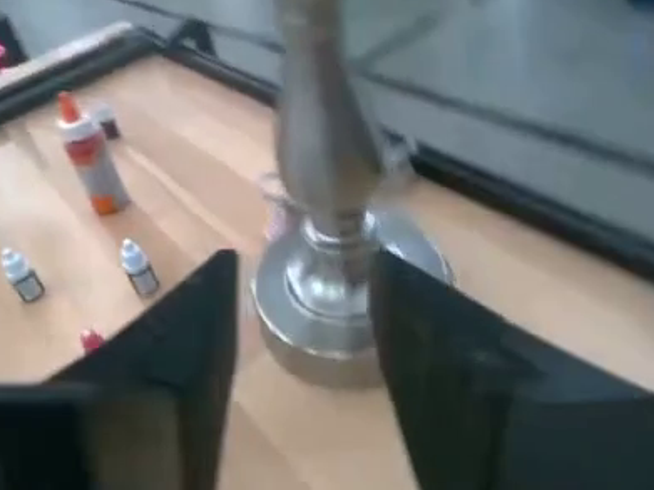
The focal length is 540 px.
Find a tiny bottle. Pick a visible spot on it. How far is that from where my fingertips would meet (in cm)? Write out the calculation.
Where the fingertips would meet: at (310, 284), depth ≈ 10.9 cm
Tiny bottle: at (22, 278), depth ≈ 43.0 cm
Ahead = object depth - fingertip depth = 43.0 - 10.9 = 32.1 cm
Right of the fingertips ≈ -19.8 cm
Down from the fingertips ≈ 5.0 cm
Distance = √(ahead² + right² + down²) = √(32.1² + (-19.8)² + 5.0²) = 38.0 cm
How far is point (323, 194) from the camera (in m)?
0.284
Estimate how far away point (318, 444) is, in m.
0.305
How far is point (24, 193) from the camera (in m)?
0.573
